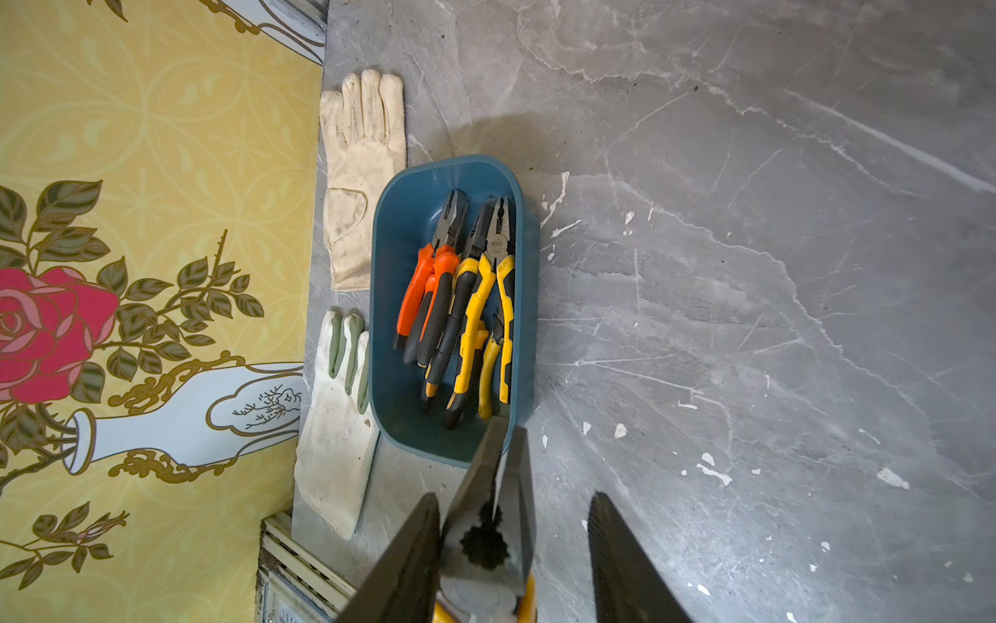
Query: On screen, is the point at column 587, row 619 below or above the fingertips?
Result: below
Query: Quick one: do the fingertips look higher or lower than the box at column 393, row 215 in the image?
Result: lower
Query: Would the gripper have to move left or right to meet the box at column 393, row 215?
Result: left
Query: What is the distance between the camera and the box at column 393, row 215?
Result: 33.7 centimetres
